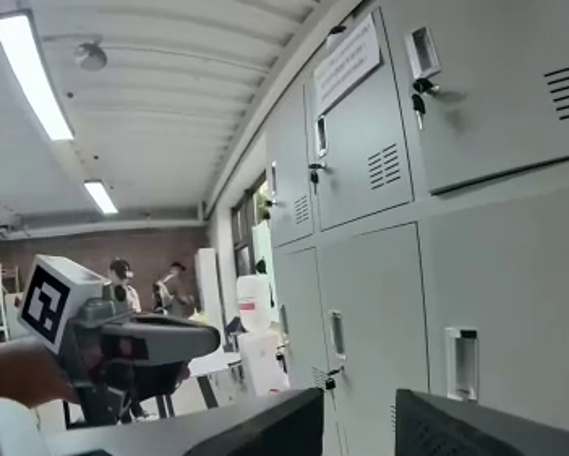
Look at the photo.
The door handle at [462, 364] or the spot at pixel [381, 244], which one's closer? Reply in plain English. That's the door handle at [462, 364].
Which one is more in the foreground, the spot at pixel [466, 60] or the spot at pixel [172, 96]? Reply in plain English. Closer: the spot at pixel [466, 60]
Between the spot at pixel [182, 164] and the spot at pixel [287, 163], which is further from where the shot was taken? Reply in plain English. The farther one is the spot at pixel [182, 164].
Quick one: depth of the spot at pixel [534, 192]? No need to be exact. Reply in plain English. Its depth is about 17cm.
